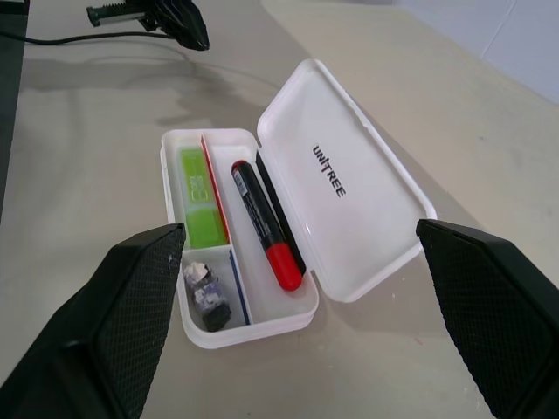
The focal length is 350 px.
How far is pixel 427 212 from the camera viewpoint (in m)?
0.184

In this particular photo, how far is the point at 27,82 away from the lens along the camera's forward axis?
0.350 metres

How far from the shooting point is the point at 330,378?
0.684 ft

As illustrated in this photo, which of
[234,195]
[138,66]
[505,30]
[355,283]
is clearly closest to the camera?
[355,283]

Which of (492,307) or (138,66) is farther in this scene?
(138,66)

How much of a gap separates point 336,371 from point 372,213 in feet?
0.330

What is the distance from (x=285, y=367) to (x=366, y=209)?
110mm

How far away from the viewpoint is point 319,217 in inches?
10.25

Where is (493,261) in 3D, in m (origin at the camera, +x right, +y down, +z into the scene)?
(0.044, 0.011, 0.069)

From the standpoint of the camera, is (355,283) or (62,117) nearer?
(355,283)

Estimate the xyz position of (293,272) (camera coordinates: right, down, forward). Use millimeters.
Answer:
(13, 45, 245)

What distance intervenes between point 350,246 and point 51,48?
1.348 ft

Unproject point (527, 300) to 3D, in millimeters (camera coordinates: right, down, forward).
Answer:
(45, 16, 60)

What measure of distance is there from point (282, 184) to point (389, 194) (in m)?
0.110

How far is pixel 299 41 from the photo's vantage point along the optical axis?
556mm

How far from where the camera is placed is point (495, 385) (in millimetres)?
67

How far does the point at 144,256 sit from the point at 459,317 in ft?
0.238

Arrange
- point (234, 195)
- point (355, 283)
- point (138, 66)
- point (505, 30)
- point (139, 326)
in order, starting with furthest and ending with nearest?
point (505, 30) → point (138, 66) → point (234, 195) → point (355, 283) → point (139, 326)

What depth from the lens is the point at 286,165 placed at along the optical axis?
0.999 feet

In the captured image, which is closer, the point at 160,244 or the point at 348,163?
the point at 160,244

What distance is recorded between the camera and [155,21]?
1.000 ft

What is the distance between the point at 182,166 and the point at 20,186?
12.3 cm

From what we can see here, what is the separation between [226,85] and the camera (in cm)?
41.8
